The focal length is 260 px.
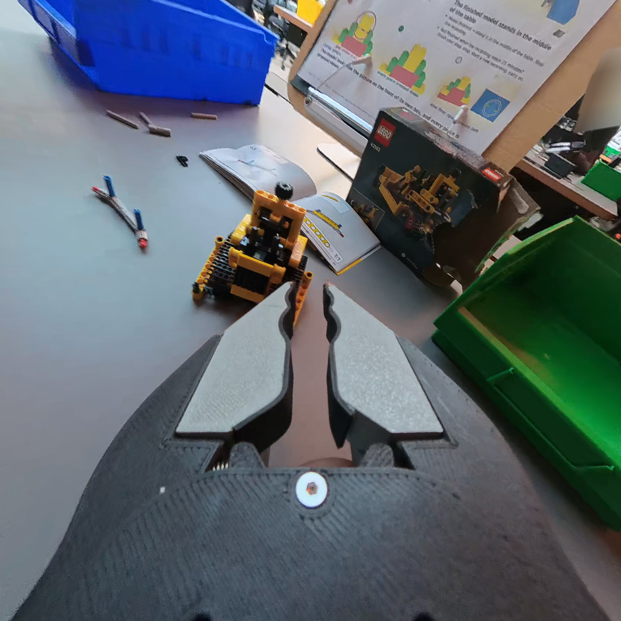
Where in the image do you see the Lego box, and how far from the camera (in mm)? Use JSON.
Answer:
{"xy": [433, 198], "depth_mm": 269}

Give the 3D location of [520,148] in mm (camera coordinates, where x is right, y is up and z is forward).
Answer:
(236, 182, 293)

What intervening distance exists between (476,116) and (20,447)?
18.75 inches

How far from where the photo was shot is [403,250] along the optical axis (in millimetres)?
323

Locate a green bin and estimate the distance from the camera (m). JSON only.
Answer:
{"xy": [544, 353], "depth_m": 0.307}

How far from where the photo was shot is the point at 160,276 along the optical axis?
0.204 m

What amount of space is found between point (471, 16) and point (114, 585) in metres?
0.500

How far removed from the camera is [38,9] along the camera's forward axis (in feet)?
1.102

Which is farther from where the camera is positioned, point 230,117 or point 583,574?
point 230,117

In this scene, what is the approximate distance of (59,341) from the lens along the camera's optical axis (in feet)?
0.509

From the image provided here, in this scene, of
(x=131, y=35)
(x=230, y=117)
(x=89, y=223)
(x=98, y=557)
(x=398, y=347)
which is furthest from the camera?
(x=230, y=117)

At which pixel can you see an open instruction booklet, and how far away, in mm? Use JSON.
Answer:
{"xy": [336, 228], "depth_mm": 306}

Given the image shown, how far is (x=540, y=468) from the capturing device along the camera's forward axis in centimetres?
20.8

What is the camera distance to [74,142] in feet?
0.878

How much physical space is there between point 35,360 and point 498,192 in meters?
0.354

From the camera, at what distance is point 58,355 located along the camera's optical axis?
0.493 feet

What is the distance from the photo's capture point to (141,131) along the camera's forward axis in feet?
1.050

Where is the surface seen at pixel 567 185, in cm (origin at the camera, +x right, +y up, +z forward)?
(116.6, 56.8, 118.4)

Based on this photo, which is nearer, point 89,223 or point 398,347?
point 398,347

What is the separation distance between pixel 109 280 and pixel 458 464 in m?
0.229
